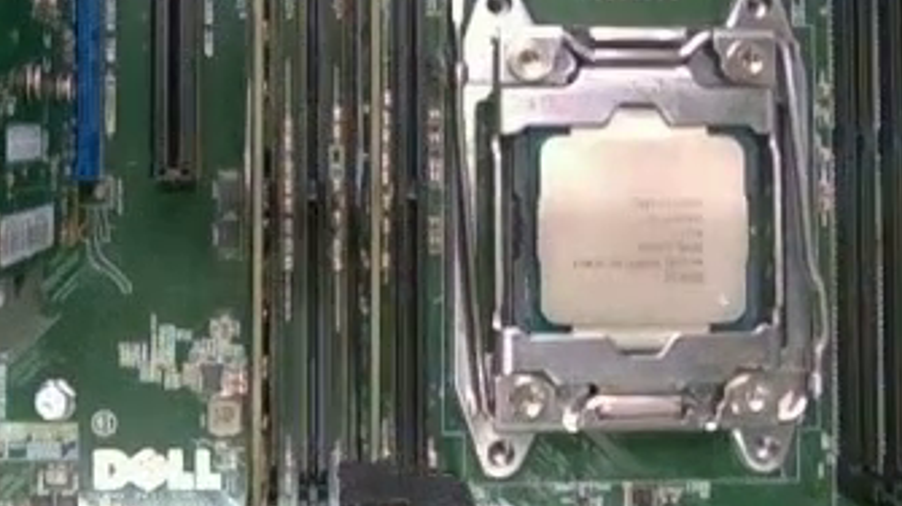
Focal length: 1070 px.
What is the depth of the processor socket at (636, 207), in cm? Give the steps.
True size ≈ 8.3 cm
Endpoints: (636, 28), (636, 429)
Size in the image = 429 - 28 = 401 px
Depth = focal length · true size / size in the image = 1070 · 8.3 / 401 = 22.1 cm
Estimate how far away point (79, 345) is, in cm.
22.3
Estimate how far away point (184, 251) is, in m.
0.22
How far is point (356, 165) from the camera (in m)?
0.22
